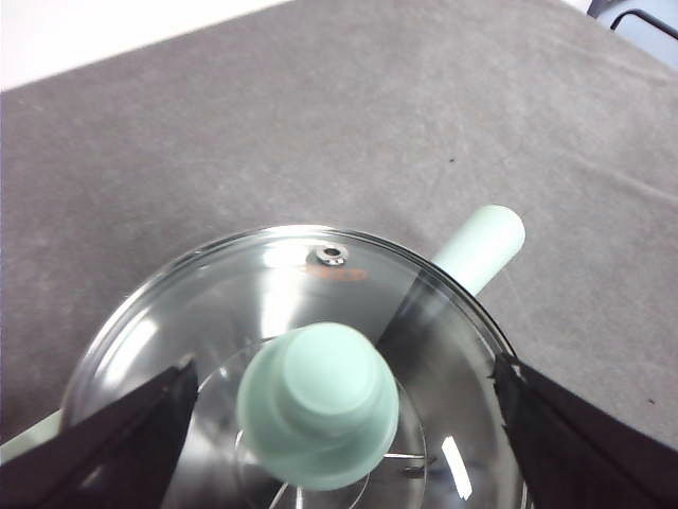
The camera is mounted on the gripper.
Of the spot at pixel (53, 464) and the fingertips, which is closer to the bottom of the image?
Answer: The spot at pixel (53, 464) is nearer the bottom of the image than the fingertips.
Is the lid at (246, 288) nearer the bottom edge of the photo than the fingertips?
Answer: No.
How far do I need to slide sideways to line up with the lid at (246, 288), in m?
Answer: For the lid at (246, 288): 0.042 meters left.
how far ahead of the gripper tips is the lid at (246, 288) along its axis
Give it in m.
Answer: I'd say 0.072 meters.
